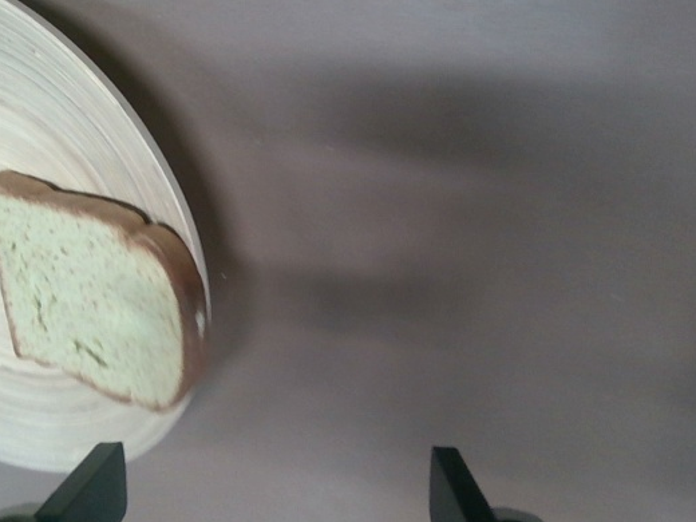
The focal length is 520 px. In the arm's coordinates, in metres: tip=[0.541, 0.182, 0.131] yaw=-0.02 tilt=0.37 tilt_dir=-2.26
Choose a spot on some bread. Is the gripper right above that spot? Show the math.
Bread: at (101, 284)
Spot straight below the gripper: (349, 288)
Gap right in the picture ≈ -0.121 m
Gap up in the picture ≈ 0.010 m
Picture right, in the arm's axes = (cos(yaw), sin(yaw)) = (cos(-0.02), sin(-0.02)) = (1.000, -0.020)
Picture up, in the arm's axes = (-sin(yaw), cos(yaw)) = (0.020, 1.000)
Move = gap right · picture right + gap up · picture up = -0.121 · (1.000, -0.020) + 0.010 · (0.020, 1.000) = (-0.121, 0.012) m
Target = tip + move = (0.541, 0.182) + (-0.121, 0.012) = (0.420, 0.194) m
Length of the move = √((-0.121)² + 0.012²) = 0.122 m
Lined up (within 0.02 m)? 0.122 ≥ 0.02, so no
